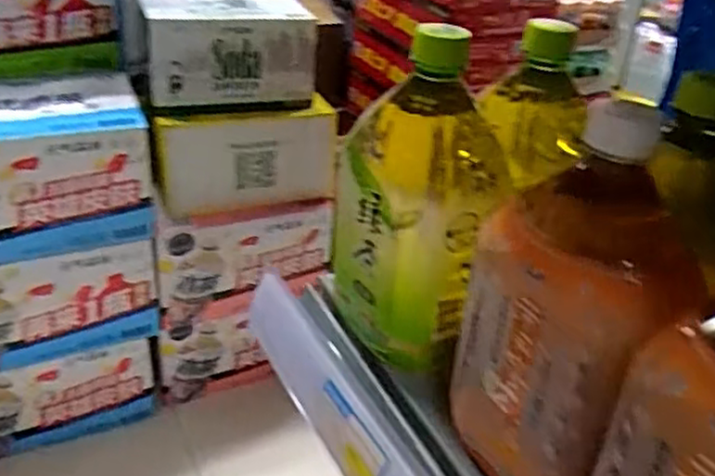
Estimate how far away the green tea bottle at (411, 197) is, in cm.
40.8
